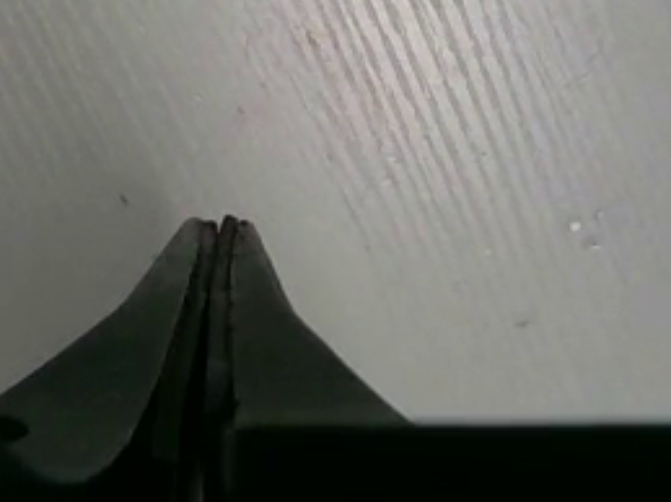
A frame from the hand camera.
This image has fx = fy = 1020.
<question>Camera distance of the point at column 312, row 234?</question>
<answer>Approximately 22 cm</answer>
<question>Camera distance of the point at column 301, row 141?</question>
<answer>Approximately 22 cm</answer>
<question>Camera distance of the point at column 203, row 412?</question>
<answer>Approximately 9 cm</answer>
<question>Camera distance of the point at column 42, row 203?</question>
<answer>Approximately 21 cm</answer>
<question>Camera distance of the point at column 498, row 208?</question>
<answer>Approximately 22 cm</answer>
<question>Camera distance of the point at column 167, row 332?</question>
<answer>Approximately 10 cm</answer>
